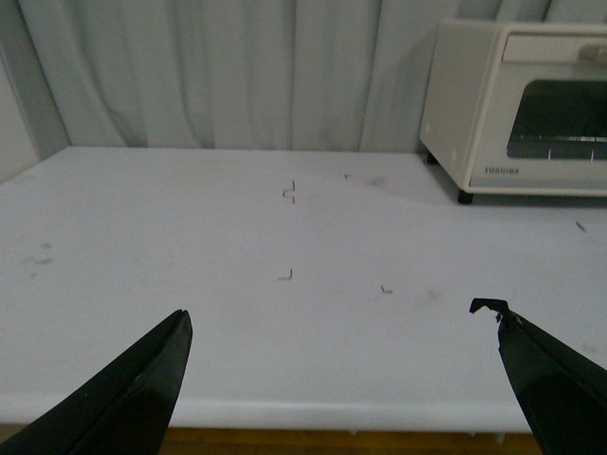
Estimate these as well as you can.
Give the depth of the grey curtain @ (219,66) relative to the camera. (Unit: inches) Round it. 24 inches
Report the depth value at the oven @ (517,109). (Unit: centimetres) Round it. 46 centimetres
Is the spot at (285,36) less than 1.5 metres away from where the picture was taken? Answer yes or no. yes
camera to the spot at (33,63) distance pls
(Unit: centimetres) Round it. 62 centimetres
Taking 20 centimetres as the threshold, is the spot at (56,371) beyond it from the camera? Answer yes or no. yes
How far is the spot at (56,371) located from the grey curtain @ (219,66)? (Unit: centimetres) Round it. 50 centimetres
